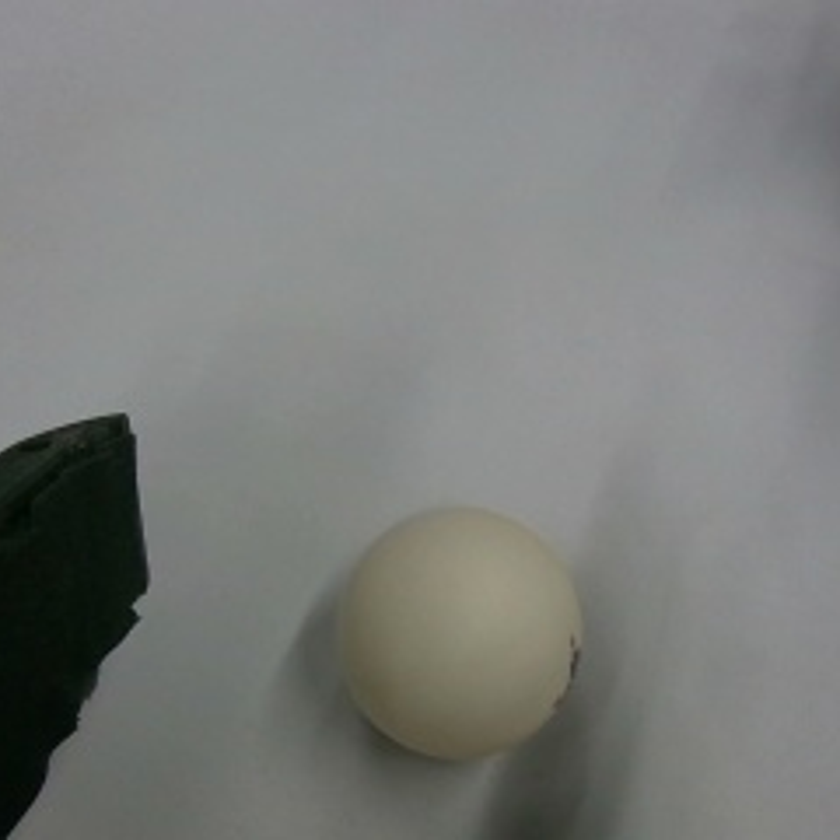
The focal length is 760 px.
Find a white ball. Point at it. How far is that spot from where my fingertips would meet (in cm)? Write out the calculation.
Where the fingertips would meet: at (510, 464), depth ≈ 11.2 cm
White ball: at (460, 621), depth ≈ 10.8 cm
Forward = object depth − fingertip depth = 10.8 − 11.2 = -0.4 cm
Right of the fingertips ≈ -0.7 cm
Down from the fingertips ≈ 2.2 cm
Distance = √(forward² + right² + down²) = √((-0.4)² + (-0.7)² + 2.2²) = 2.3 cm
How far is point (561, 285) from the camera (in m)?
0.19
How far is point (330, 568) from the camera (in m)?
0.15
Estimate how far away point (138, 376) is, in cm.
17.1
